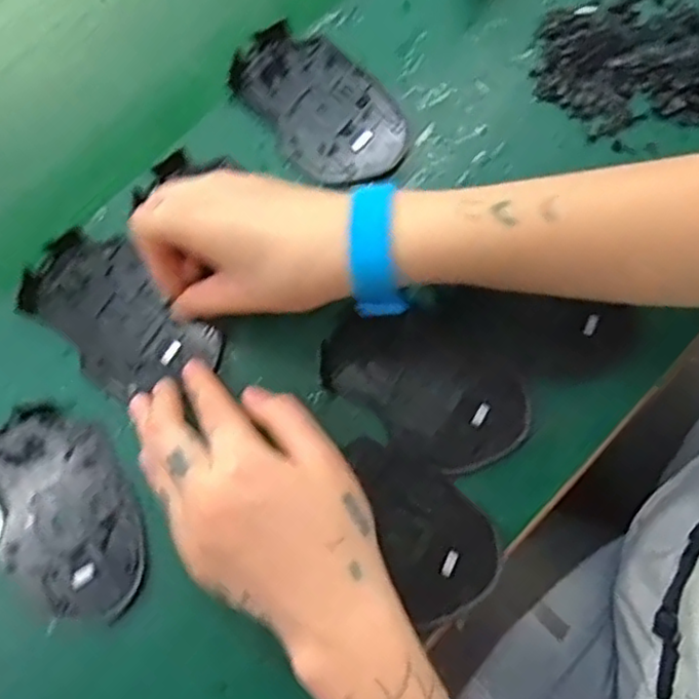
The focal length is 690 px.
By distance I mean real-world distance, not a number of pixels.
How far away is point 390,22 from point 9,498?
357 mm

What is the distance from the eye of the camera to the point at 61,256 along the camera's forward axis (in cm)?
39.4

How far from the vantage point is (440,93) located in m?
0.418

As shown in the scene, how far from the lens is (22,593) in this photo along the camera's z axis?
1.176 ft

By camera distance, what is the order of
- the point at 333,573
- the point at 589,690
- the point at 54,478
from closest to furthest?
the point at 333,573 < the point at 54,478 < the point at 589,690

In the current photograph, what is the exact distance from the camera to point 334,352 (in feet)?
1.224

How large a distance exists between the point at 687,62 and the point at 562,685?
1.330ft

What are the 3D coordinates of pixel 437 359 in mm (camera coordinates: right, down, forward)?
(48, 5, 376)

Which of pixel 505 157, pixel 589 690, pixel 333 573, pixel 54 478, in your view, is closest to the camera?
pixel 333 573

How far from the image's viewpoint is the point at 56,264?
392 millimetres

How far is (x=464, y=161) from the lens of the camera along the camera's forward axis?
408mm

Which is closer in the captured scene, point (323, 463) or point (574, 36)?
point (323, 463)

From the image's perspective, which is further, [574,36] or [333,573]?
[574,36]

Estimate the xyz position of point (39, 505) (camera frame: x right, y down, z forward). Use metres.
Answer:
(-0.165, 0.083, 0.368)

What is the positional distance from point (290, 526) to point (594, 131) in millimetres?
291

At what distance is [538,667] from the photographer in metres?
0.468

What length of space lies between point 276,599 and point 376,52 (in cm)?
31.9

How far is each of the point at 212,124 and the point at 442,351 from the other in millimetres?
192

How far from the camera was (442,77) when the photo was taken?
422 mm

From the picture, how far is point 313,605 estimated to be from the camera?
309 mm

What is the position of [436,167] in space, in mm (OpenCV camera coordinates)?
(52, -108, 407)

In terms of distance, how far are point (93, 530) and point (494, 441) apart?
217 millimetres

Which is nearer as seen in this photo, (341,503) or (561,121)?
(341,503)
